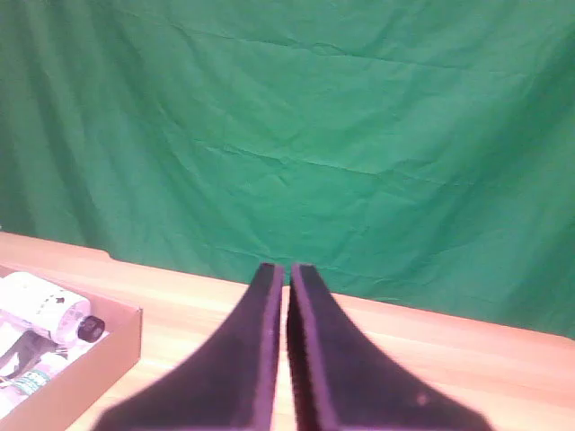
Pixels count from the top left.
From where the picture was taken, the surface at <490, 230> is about 100.2 cm away.
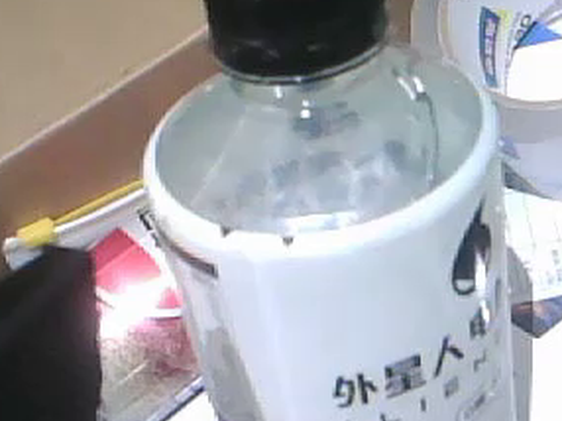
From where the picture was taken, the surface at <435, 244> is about 13.7 cm away.
